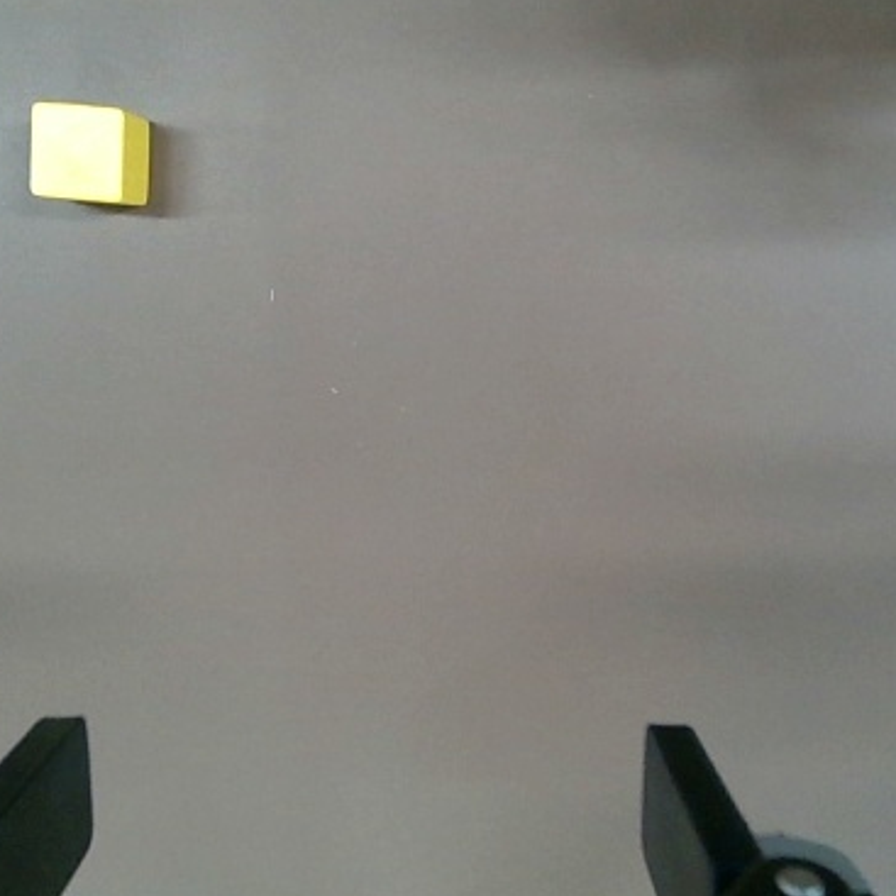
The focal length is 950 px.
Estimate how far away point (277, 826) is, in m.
0.617
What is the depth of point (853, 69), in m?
0.540
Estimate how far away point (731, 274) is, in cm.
55.9
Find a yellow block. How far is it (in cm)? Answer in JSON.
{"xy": [86, 150], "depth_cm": 50.0}
